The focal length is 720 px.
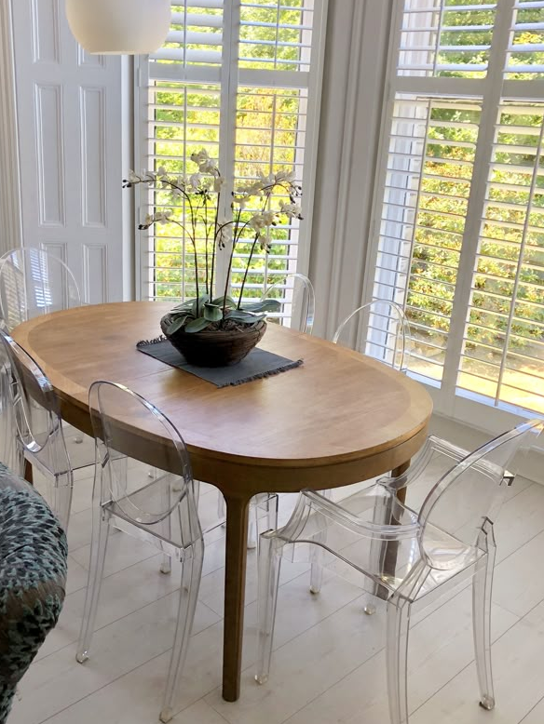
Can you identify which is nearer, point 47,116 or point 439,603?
point 439,603

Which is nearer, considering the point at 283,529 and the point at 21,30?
the point at 283,529

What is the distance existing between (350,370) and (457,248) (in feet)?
3.68

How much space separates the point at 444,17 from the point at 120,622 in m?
2.63

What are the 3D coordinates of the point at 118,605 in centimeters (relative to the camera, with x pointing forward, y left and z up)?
(219, 47, -74)

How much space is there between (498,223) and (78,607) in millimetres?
2108

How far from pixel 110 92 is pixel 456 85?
1.60 meters

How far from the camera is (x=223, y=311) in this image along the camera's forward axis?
2.11m

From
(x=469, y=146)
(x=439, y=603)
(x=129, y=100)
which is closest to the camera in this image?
(x=439, y=603)

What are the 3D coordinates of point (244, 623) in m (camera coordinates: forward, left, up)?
(2.15, 0.08, -0.78)

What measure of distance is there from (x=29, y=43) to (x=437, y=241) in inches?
81.0

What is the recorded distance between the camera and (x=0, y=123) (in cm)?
344

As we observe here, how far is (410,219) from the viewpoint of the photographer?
3.33 m

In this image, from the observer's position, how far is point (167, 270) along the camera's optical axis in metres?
3.68

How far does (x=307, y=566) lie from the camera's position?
2.45 meters

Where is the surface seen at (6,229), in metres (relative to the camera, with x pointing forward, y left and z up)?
(3.59, 1.33, 0.66)

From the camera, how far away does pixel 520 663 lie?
2061mm

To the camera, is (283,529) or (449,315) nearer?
(283,529)

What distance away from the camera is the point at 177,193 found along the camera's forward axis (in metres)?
1.94

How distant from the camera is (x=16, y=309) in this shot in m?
2.93

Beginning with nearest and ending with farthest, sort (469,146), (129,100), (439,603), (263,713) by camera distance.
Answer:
(263,713)
(439,603)
(469,146)
(129,100)

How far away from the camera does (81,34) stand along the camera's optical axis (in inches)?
81.2

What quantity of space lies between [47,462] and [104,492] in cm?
33
